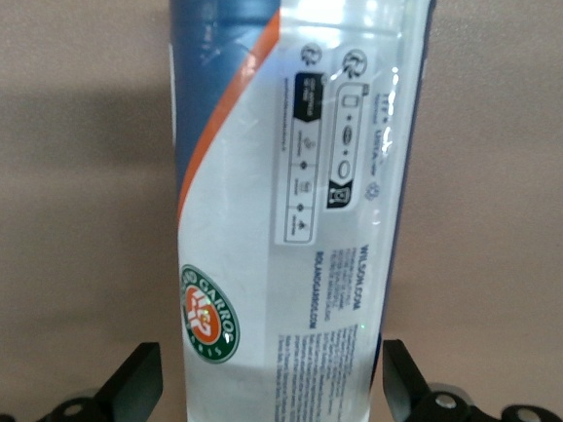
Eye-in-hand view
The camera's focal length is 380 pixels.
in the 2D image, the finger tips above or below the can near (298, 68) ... below
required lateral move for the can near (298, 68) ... right
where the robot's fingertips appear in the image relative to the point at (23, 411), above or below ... above
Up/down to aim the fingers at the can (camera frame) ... up
